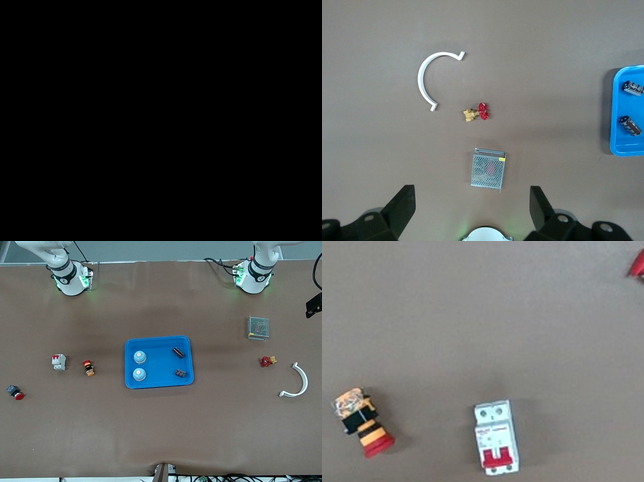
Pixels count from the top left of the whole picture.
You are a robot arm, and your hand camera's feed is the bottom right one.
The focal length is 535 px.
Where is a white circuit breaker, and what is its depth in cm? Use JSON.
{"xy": [498, 438], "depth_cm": 55.8}
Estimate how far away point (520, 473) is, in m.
0.633
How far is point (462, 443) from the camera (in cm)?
62.7
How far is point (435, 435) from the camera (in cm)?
62.6
